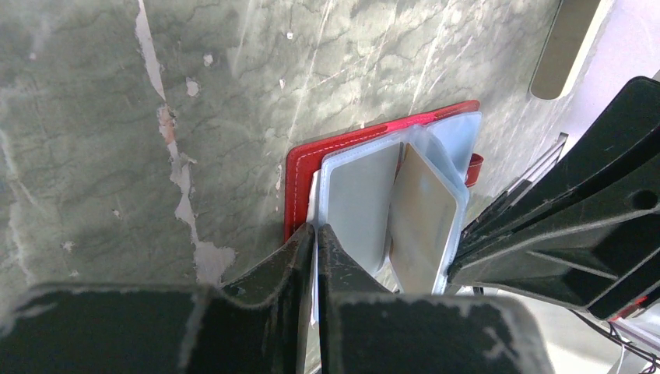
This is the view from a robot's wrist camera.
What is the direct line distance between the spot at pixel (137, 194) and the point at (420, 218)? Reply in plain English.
roughly 12.5 cm
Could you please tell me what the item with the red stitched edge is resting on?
It is resting on a worn grey surface with pale scuffs and streaks.
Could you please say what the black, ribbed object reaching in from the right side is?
It appears to be a finger of the gripper.
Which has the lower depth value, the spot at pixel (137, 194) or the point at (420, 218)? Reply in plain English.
The spot at pixel (137, 194) is the nearer one.
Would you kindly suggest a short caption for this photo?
Black gripper at an open red wallet
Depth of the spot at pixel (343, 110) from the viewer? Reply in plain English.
Close to 14.0 cm.
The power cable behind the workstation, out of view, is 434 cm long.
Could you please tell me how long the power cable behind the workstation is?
The power cable behind the workstation is 434 cm long.
